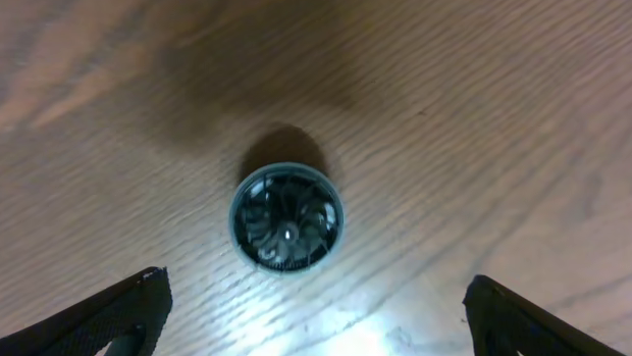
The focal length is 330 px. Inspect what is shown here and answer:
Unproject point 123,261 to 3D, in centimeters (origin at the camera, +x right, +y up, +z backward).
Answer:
(-9.6, -4.2, -16.4)

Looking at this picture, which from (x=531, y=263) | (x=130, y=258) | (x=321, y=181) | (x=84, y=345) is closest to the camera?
(x=84, y=345)

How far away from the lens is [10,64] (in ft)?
0.474

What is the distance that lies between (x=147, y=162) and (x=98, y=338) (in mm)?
105

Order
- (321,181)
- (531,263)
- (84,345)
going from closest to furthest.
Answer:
(84,345), (321,181), (531,263)

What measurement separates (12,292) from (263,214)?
13.3cm

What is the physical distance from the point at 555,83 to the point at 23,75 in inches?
10.09

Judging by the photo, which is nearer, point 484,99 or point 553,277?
point 484,99

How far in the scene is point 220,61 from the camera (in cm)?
15.3

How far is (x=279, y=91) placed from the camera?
158mm

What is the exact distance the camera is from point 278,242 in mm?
145

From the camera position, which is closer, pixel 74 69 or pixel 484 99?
pixel 74 69

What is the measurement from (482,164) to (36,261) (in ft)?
0.754

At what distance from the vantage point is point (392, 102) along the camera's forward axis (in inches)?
6.47

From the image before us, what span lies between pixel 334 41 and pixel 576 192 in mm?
156

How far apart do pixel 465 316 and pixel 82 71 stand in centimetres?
23.3

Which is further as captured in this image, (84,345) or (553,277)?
(553,277)

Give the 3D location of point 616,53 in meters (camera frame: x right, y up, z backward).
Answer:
(0.157, 0.065, -0.172)

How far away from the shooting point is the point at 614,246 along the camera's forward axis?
0.624 ft

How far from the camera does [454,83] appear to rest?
0.544 ft

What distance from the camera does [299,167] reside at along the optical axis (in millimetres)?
141

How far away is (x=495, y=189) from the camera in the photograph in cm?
17.7

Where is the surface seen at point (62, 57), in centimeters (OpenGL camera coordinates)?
(-11.3, 5.4, -14.6)
